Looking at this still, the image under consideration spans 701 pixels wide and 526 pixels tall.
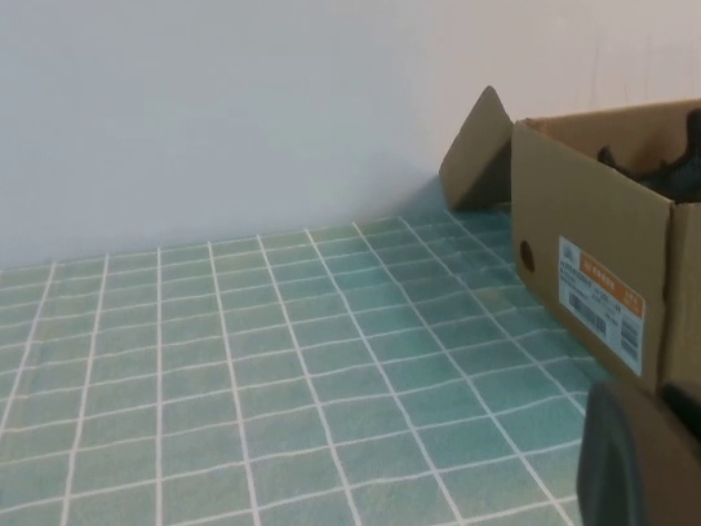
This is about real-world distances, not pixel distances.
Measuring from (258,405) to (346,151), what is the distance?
0.341m

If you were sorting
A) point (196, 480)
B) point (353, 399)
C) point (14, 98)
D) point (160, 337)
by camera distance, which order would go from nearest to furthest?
point (196, 480) < point (353, 399) < point (160, 337) < point (14, 98)

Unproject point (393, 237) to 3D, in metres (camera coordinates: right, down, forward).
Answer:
(0.040, -0.025, 0.737)

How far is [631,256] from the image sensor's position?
42.5 cm

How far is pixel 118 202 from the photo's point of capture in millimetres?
723

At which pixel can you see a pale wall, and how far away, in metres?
(261, 83), 0.710 metres

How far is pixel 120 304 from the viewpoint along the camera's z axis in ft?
2.114

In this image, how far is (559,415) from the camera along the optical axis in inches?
17.43

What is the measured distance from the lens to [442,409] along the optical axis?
0.459m

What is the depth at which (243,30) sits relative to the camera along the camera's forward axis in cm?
68.8

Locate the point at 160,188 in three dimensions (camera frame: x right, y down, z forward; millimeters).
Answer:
(-177, -70, 727)

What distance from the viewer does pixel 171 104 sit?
2.294 ft

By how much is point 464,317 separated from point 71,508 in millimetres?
292

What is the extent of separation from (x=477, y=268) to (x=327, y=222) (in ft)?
0.613

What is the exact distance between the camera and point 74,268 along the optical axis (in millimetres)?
734

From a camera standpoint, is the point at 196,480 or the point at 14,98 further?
the point at 14,98

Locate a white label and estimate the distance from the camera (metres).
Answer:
[599,301], 0.474 metres

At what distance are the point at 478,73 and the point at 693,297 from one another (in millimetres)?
405

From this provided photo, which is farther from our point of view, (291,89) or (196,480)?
(291,89)

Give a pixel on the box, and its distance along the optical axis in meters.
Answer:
(591,263), 0.476 meters
